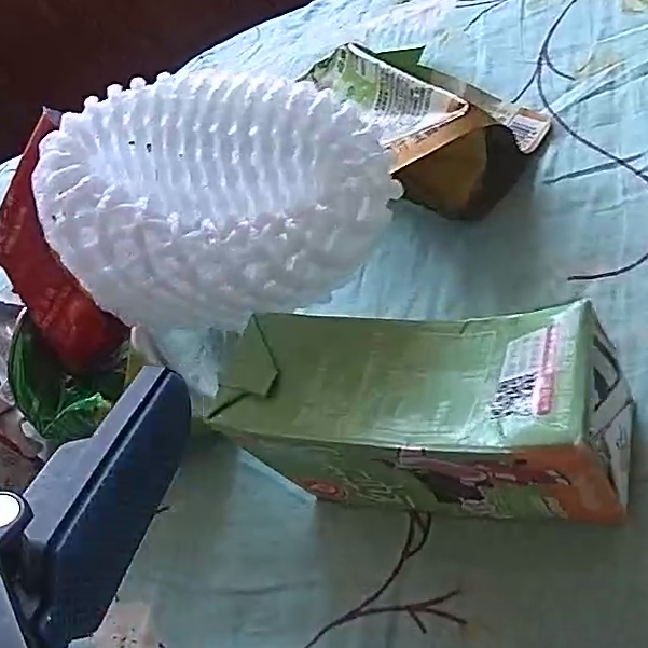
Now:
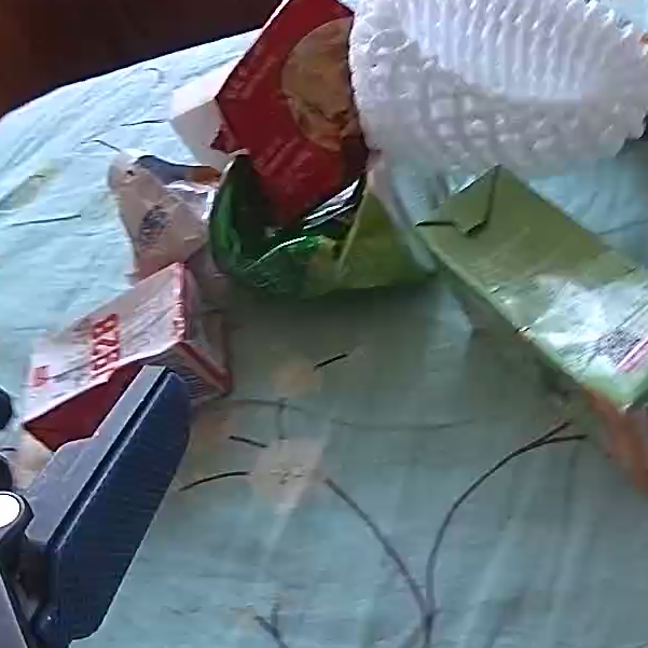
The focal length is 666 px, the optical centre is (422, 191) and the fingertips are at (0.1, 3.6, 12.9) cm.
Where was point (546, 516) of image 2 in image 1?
out of view
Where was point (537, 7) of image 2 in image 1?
[231, 109]
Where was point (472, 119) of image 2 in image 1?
[163, 257]
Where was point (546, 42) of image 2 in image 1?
[248, 146]
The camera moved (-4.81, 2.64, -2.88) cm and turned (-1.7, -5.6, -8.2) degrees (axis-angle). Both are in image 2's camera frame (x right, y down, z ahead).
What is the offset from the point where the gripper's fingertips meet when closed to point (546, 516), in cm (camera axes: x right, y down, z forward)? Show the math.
Match in image 1: out of view, so can't triangulate
Estimated depth ~ 15.2 cm
Right of the camera ~ 3.1 cm
Down from the camera ~ 8.2 cm
From the fingertips = (right, down, depth) - fingertips = (3.1, 8.2, 15.2) - (0.1, 3.6, 12.9) = (3.0, 4.6, 2.3) cm
Would closing now pinch that exact spot? no
